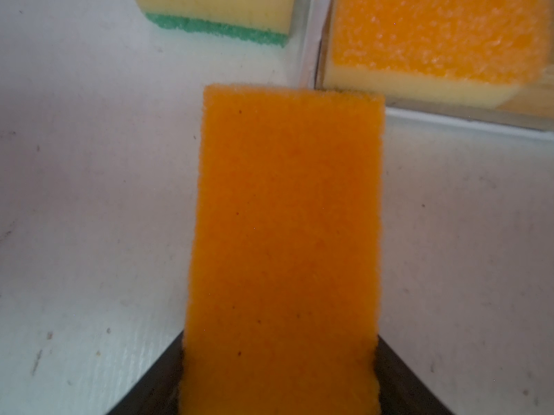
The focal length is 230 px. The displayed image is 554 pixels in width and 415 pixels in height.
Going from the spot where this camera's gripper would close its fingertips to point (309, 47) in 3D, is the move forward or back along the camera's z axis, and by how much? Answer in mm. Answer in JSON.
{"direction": "forward", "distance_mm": 18}

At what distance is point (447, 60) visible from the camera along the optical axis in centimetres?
7.9

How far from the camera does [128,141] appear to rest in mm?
108

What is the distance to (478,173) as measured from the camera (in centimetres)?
10.5

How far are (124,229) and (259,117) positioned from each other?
0.249 feet

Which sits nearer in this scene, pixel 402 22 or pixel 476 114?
pixel 402 22

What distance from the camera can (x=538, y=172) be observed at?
0.105 metres

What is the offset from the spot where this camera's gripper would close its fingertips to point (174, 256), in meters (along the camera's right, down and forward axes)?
(-0.043, -0.030, 0.008)

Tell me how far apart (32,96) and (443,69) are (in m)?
0.178

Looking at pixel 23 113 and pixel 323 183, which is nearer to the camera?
pixel 323 183

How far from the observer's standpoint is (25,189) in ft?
0.346

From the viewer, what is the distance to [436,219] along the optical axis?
4.07 inches

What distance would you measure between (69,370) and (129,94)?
0.118 metres

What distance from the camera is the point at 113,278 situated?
3.99 inches

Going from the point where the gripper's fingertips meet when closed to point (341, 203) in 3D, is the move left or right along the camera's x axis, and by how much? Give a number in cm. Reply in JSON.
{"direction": "right", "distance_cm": 2.6}

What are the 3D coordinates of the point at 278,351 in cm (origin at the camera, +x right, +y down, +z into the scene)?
(0.0, 4.5, 7.8)

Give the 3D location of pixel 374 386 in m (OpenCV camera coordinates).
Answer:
(0.032, 0.056, 0.078)

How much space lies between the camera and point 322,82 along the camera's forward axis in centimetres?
9.4

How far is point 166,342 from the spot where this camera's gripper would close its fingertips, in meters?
0.045

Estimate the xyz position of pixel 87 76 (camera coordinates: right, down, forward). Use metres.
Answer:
(-0.092, -0.060, 0.111)

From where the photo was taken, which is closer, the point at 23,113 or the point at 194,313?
the point at 194,313

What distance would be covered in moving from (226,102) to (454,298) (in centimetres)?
12.1

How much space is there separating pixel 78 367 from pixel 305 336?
99mm

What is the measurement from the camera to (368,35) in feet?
0.257
